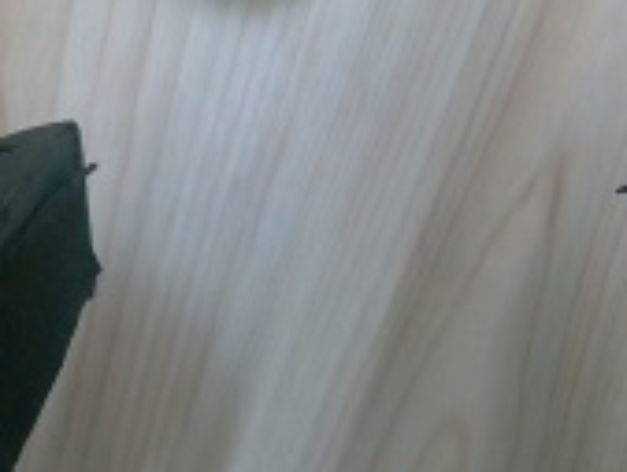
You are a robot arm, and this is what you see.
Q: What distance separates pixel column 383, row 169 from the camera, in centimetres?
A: ~16 centimetres
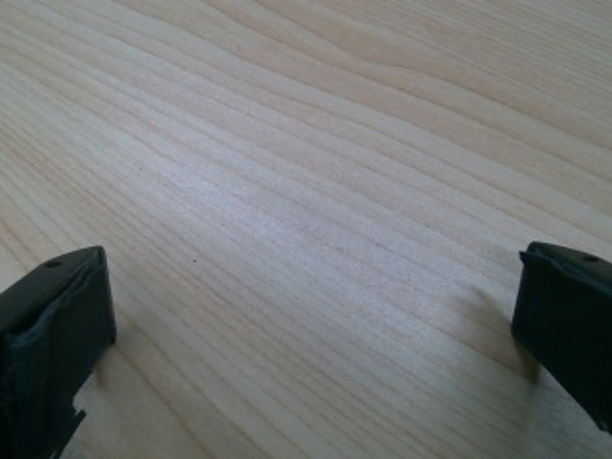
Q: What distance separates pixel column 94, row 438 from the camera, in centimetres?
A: ~10 centimetres
